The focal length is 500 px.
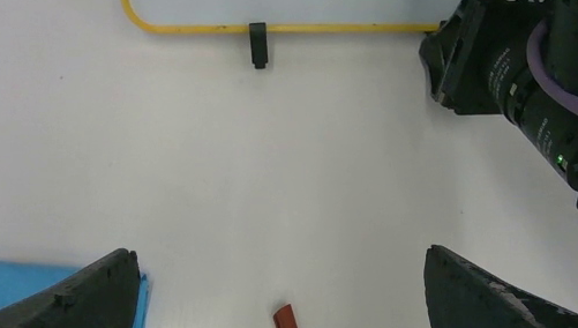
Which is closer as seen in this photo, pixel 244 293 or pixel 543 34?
pixel 543 34

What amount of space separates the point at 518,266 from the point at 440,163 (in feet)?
0.323

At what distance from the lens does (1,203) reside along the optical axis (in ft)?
1.191

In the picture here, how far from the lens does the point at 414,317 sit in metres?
0.355

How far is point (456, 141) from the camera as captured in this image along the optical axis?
1.348 feet

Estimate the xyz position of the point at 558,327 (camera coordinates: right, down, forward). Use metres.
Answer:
(0.047, 0.028, 0.084)

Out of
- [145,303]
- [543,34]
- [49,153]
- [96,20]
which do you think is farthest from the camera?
[96,20]

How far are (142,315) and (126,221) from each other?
0.071 metres

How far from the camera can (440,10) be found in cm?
40.9

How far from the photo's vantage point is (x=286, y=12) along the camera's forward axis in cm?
39.9

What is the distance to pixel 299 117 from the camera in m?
0.407

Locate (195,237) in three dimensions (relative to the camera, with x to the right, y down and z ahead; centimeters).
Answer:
(-6.9, 5.4, 36.5)

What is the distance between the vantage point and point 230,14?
0.395 meters

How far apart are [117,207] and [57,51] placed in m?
0.146

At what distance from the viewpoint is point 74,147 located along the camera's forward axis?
1.258ft

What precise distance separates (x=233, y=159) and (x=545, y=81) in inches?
8.76

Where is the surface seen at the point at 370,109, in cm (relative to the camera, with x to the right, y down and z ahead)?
(6.7, -4.5, 41.5)

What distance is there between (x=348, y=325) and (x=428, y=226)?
98 millimetres

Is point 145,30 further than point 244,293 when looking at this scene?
Yes

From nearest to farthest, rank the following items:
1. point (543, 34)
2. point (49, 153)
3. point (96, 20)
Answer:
point (543, 34)
point (49, 153)
point (96, 20)

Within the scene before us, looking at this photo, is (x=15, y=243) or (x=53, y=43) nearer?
(x=15, y=243)

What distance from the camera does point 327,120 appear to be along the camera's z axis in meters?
0.408

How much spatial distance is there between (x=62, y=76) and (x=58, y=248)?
5.59 inches
